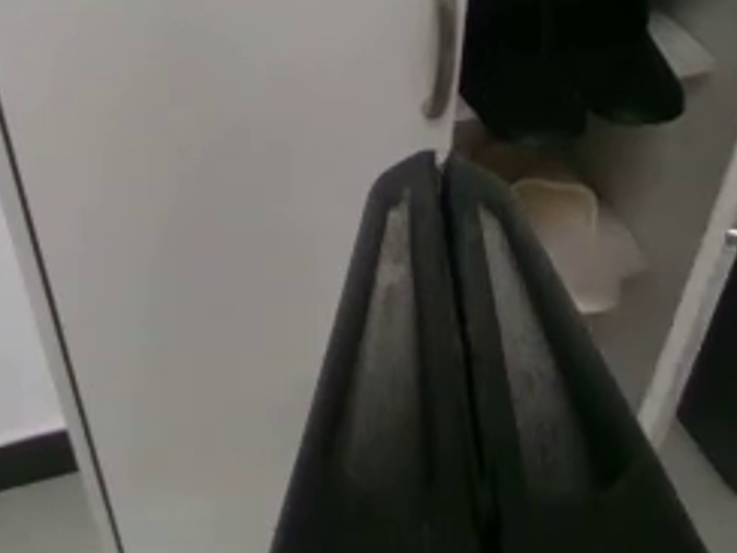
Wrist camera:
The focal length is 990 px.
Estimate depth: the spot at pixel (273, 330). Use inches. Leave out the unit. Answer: 28.0
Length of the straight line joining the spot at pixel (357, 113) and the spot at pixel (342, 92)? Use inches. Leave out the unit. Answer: 0.8
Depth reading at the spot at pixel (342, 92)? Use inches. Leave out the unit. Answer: 23.0
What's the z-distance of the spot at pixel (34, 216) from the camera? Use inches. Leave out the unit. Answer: 22.1
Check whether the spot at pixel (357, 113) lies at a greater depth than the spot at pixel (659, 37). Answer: no
